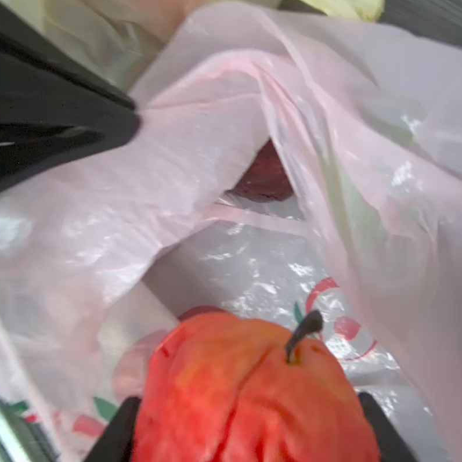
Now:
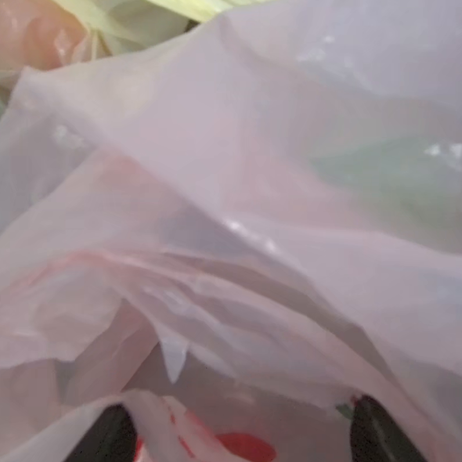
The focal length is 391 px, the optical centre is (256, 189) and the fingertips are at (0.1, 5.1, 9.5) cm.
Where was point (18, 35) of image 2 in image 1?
out of view
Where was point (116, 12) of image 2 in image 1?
out of view
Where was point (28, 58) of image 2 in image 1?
[164, 8]
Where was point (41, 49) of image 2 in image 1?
[175, 3]
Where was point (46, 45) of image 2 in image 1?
[178, 1]
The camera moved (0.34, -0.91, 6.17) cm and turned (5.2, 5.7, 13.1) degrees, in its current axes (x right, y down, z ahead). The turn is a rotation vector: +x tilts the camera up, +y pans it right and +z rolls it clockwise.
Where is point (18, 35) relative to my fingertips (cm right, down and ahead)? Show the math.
Match in image 1: out of view, so can't triangulate
Depth by eye: about 17.4 cm
Right of the camera: about -10.6 cm
Down from the camera: about -6.4 cm
From the fingertips = (right, down, depth) - fingertips = (-10.6, -6.4, 17.4) - (0.1, 5.1, 9.5) = (-10.7, -11.5, 7.9) cm
Would closing now pinch that exact spot? no
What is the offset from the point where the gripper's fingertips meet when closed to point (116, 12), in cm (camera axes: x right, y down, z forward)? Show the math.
Match in image 1: out of view, so can't triangulate
Depth by eye: about 18.2 cm
Right of the camera: about -6.5 cm
Down from the camera: about -7.7 cm
From the fingertips = (right, down, depth) - fingertips = (-6.5, -7.7, 18.2) - (0.1, 5.1, 9.5) = (-6.6, -12.8, 8.7) cm
Would closing now pinch that exact spot? no
